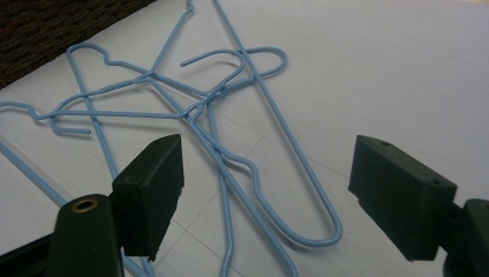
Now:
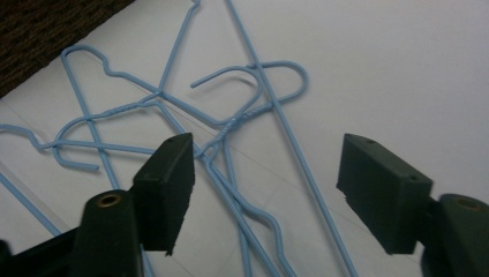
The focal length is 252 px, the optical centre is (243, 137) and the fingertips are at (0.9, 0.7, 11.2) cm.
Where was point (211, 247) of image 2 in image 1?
[192, 193]
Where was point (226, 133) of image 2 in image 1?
[210, 99]
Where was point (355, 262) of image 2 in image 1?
[333, 202]
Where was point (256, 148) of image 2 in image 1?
[238, 112]
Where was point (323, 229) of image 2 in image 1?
[302, 175]
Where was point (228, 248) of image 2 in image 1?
[208, 195]
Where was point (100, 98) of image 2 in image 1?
[98, 81]
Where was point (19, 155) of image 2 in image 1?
[17, 128]
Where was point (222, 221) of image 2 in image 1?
[203, 170]
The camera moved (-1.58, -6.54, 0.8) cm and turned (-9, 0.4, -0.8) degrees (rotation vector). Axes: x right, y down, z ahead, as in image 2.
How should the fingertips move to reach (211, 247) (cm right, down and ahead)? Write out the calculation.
In image 1: (192, 193)
Lens distortion: small
Corrected for the turn = (192, 193) rotated by (9, -0.4, 0.8) degrees = (191, 152)
Shift in y = 152 - 247 = -95 px
Pixels from centre = 152 - 137 = 15 px
Depth = (focal length * move down - pixels from centre * move ahead) / shift = (252 * (-6.54) - 15 * 0.8) / (-95) = (-1648.08 - 12) / (-95) = -1660.08 / (-95) = 17.5 cm
Right of the camera = (x - centre x) * depth / focal length = (211 - 243) * 17.5 / 252 = -2.2 cm
Down from the camera = (y - centre y) * depth / focal length = (247 - 137) * 17.5 / 252 = 7.6 cm
From the fingertips = (right, down, depth) - fingertips = (-2.2, 7.6, 17.5) - (0.9, 0.7, 11.2) = (-3.1, 6.9, 6.3) cm
Would the fingertips close on that exact spot? no
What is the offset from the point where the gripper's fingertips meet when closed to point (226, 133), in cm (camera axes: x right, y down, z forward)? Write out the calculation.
In image 1: (210, 99)
Lens distortion: small
Corrected for the turn = (210, 99) rotated by (9, -0.4, 0.8) degrees = (208, 57)
Shift in y = 57 - 133 = -76 px
Pixels from centre = 57 - 137 = -80 px
Depth = (focal length * move down - pixels from centre * move ahead) / shift = (252 * (-6.54) - (-80) * 0.8) / (-76) = (-1648.08 - (-64)) / (-76) = -1584.08 / (-76) = 20.8 cm
Right of the camera = (x - centre x) * depth / focal length = (226 - 243) * 20.8 / 252 = -1.4 cm
Down from the camera = (y - centre y) * depth / focal length = (133 - 137) * 20.8 / 252 = -0.3 cm
From the fingertips = (right, down, depth) - fingertips = (-1.4, -0.3, 20.8) - (0.9, 0.7, 11.2) = (-2.3, -1.0, 9.6) cm
Would the fingertips close on that exact spot? no
